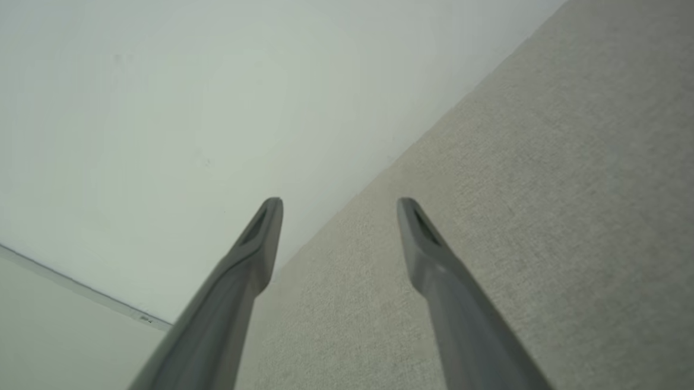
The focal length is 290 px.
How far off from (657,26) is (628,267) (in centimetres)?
20.4

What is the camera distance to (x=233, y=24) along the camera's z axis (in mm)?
497

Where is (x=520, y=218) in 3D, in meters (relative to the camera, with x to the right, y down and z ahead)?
(0.127, 0.017, 0.214)

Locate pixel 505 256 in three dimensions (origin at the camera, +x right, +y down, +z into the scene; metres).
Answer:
(0.111, 0.043, 0.206)

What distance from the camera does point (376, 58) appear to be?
524 mm

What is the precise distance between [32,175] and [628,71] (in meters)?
1.119

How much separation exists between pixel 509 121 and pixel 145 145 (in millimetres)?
707

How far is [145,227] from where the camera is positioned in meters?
0.764

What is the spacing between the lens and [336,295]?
344 millimetres

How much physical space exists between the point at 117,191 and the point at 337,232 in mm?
621

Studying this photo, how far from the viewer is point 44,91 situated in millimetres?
564

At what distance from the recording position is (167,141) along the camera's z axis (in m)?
0.625

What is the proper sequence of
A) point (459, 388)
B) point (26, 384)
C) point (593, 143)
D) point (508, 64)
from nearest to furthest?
1. point (459, 388)
2. point (593, 143)
3. point (508, 64)
4. point (26, 384)

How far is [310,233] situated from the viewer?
0.756 m

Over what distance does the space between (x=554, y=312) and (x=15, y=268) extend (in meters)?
1.324

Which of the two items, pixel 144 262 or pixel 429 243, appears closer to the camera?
pixel 429 243

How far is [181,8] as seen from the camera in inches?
19.03

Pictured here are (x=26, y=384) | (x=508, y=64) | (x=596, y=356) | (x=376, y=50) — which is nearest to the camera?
(x=596, y=356)

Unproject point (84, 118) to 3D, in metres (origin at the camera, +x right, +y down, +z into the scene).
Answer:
(-0.579, -0.169, 0.597)

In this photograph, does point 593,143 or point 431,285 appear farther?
point 593,143

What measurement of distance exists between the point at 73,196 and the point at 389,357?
90.0 cm

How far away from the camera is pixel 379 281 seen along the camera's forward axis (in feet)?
0.978

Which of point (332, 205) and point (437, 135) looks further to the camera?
point (332, 205)
